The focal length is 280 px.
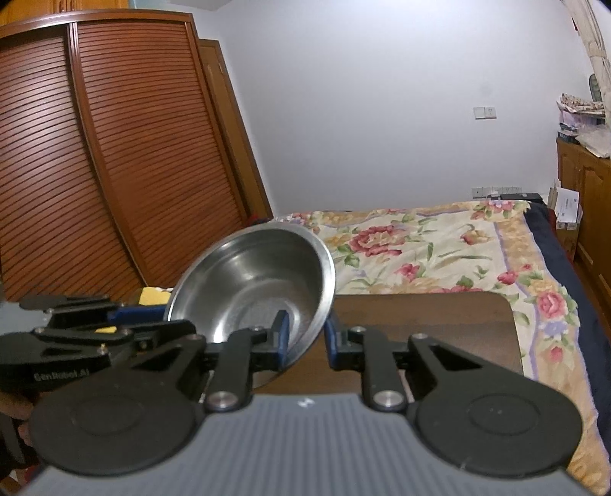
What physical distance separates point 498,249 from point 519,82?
1368 millimetres

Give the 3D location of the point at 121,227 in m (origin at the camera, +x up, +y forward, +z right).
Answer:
(0.085, 0.848, -0.681)

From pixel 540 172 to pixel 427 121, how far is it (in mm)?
922

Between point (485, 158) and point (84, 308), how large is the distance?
208.9cm

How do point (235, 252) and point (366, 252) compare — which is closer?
point (235, 252)

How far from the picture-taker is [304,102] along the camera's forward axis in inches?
73.93

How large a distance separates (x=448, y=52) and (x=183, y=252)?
1.958 metres

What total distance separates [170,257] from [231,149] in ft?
2.098

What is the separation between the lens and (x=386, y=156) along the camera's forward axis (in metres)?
1.863

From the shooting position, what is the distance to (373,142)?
185.1cm

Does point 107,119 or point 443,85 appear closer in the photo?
point 107,119

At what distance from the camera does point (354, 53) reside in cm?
155.2

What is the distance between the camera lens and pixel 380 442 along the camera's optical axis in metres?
0.043

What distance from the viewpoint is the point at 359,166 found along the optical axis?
1980 mm

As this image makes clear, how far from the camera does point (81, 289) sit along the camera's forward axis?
27.73 inches

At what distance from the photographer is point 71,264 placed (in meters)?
0.678

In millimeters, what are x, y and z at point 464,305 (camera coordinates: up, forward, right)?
(-79, 352, 224)

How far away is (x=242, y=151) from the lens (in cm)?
211.3

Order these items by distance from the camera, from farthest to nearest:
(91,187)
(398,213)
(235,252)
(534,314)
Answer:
1. (398,213)
2. (91,187)
3. (534,314)
4. (235,252)

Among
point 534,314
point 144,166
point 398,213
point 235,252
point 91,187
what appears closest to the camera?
point 235,252

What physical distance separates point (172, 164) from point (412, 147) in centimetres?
152.2

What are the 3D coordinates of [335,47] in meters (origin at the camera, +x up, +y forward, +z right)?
(1.426, 1.572, 0.187)

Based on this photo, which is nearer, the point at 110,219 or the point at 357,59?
the point at 110,219
